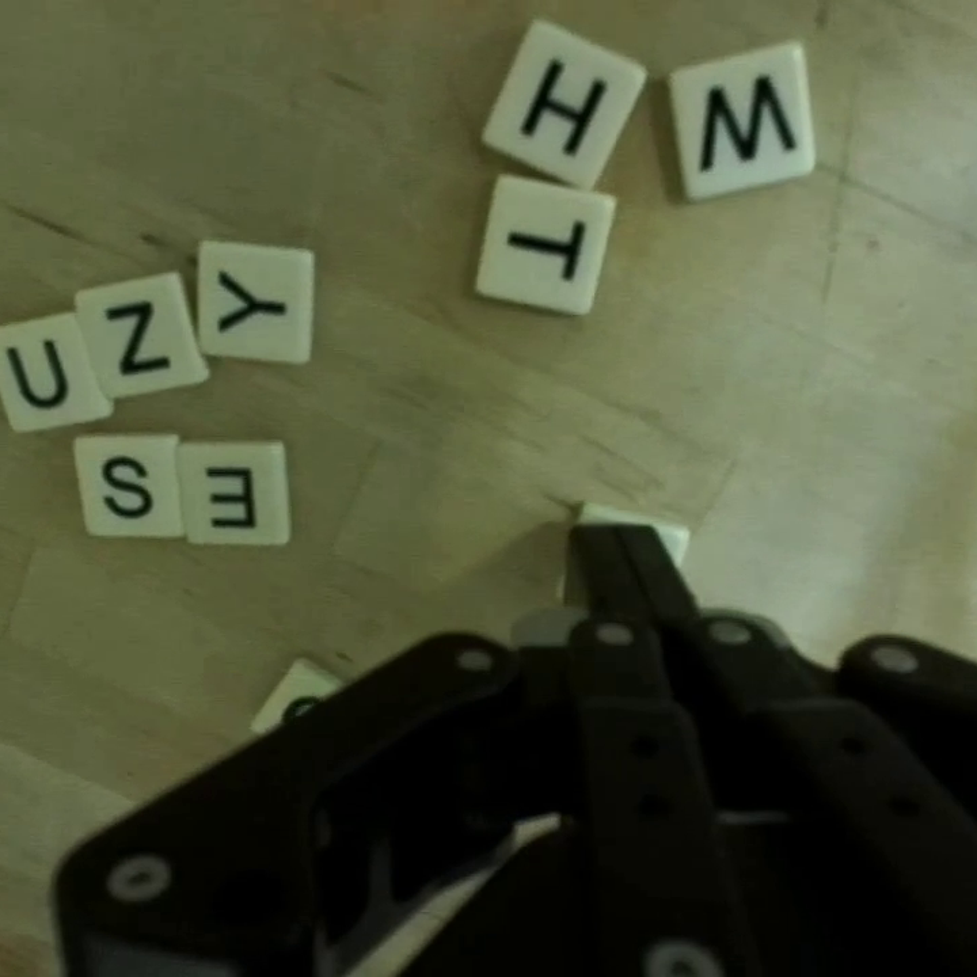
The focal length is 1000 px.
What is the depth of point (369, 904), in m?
0.105
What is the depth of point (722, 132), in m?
0.147
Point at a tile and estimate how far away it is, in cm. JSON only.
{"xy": [574, 83], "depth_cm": 14.7}
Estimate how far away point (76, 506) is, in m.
0.185
